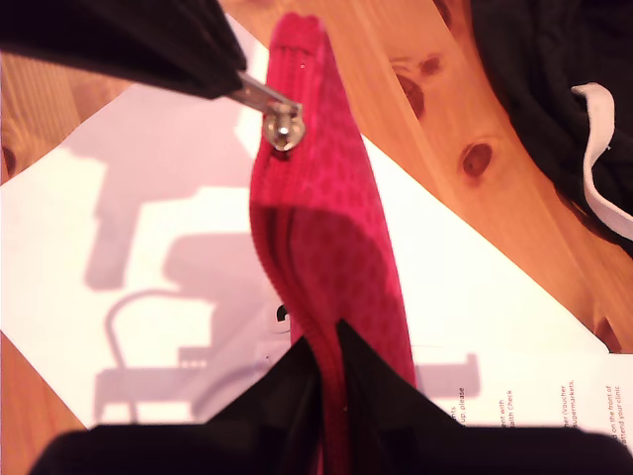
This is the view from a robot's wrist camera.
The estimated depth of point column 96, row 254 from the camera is 9.3 inches.
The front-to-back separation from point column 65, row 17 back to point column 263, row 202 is 1.1 inches.
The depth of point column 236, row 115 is 10.4 inches.
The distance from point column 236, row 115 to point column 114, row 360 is 5.9 inches.
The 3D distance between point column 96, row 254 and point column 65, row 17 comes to 7.2 inches.
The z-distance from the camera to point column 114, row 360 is 8.8 inches.
